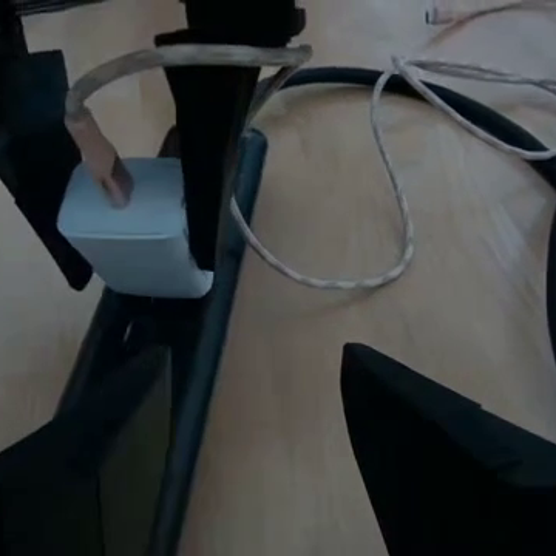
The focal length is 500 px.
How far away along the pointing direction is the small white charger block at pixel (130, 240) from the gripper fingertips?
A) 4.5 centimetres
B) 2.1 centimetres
A)
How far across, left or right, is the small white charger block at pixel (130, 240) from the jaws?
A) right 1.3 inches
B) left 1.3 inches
B)
